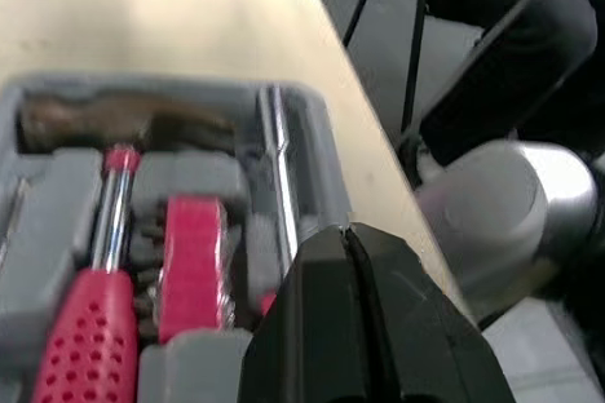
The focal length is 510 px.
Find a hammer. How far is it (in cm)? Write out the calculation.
Location: (146, 120)
Edges: (18, 120), (231, 123)
Apparent size = √((231 - 18)² + (123 - 120)²) = 213 px
Physical size ≈ 7.1 cm
Depth = focal length · physical size / apparent size = 510 · 7.1 / 213 = 17.0 cm
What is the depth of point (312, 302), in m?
0.069
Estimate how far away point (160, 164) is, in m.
0.163
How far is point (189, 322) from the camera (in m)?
0.124
